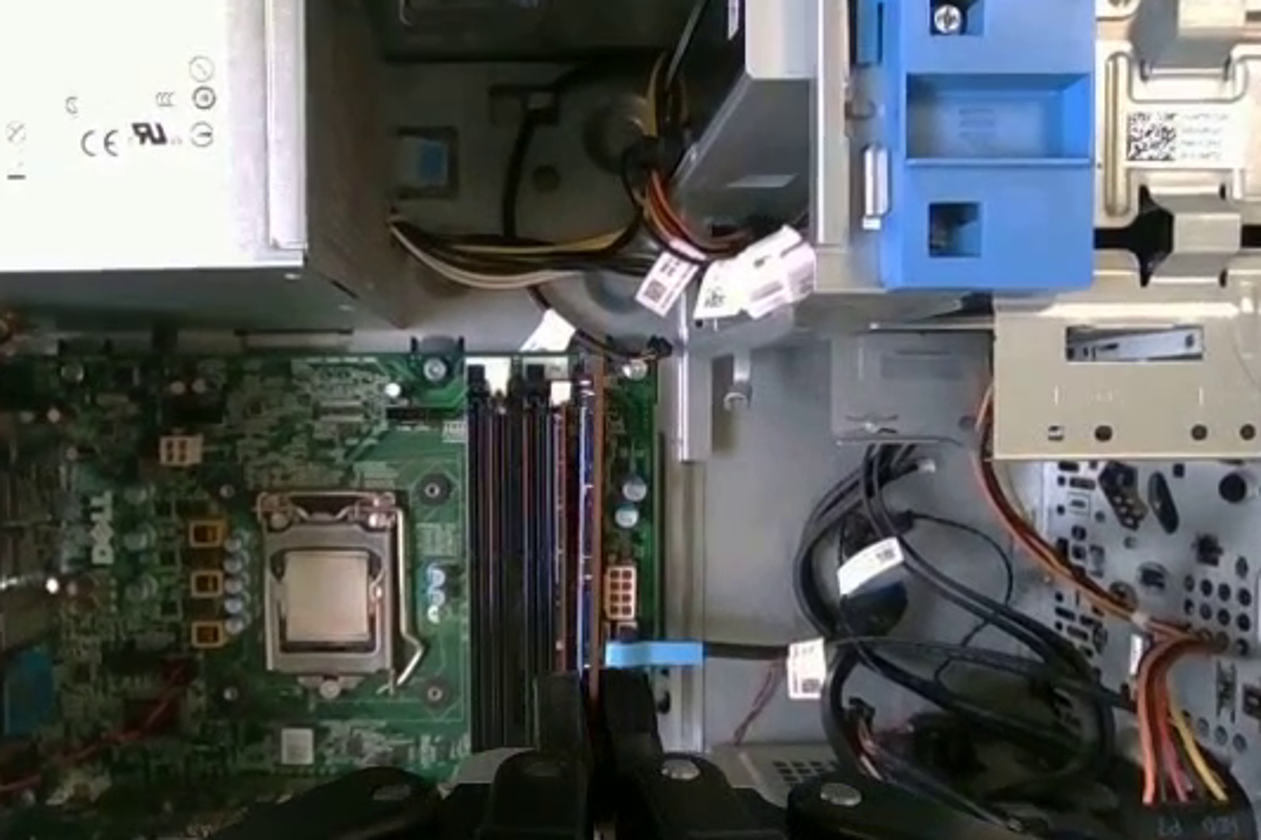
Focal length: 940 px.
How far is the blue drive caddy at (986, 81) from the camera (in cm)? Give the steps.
Physical size ~ 4.4 cm
Edge pixels: (859, 80), (1091, 83)
Apparent size = sqrt((1091 - 859)**2 + (83 - 80)**2) = 232 px
Distance = focal length * physical size / apparent size = 940 * 4.4 / 232 = 17.8 cm
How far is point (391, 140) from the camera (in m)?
0.34
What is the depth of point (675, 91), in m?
0.28
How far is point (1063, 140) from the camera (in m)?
0.19
